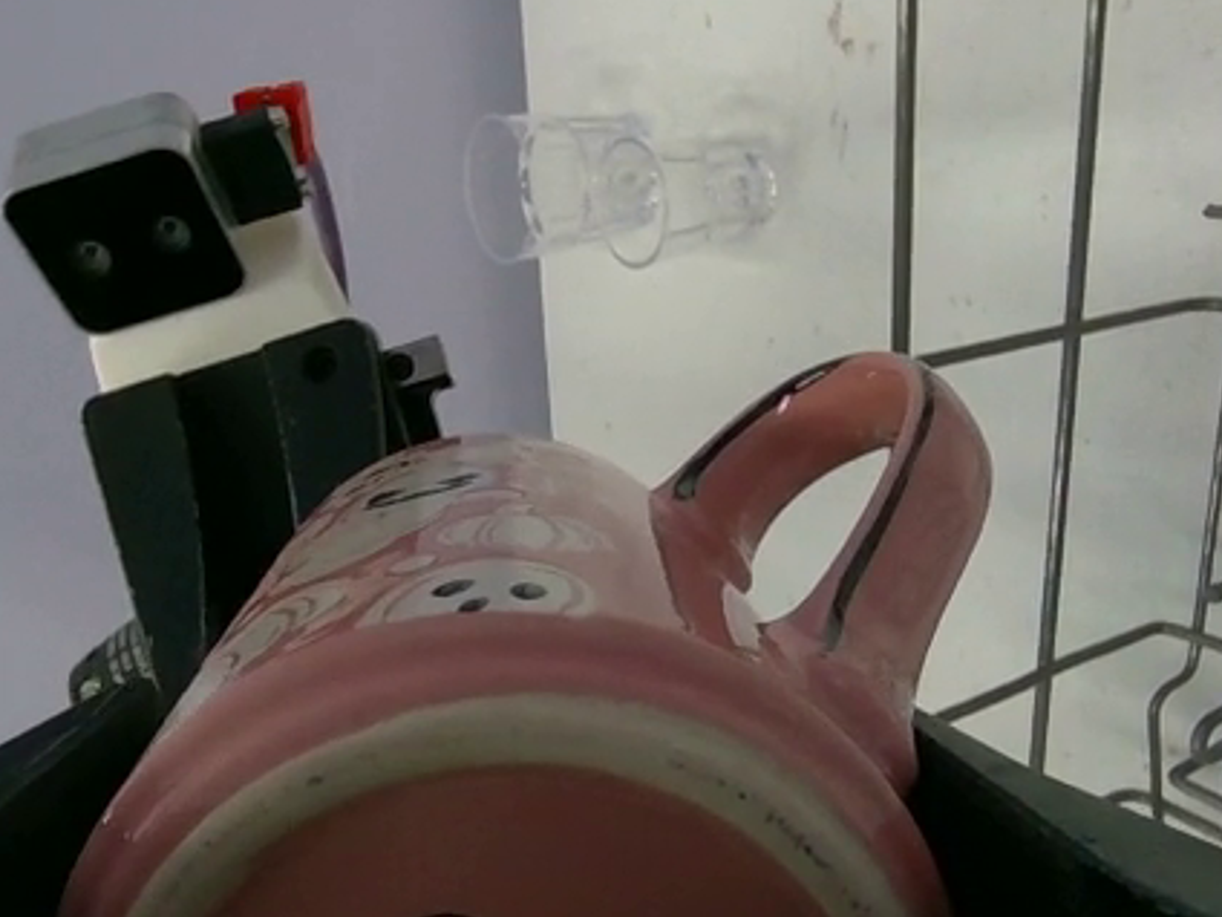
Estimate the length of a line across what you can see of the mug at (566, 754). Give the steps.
Physical span ≈ 6.0 cm
Edge pixels: (148, 754), (912, 754)
Span in pixels = 912 - 148 = 764 px
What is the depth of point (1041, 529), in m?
0.469
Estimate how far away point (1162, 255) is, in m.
0.395
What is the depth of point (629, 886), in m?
0.082
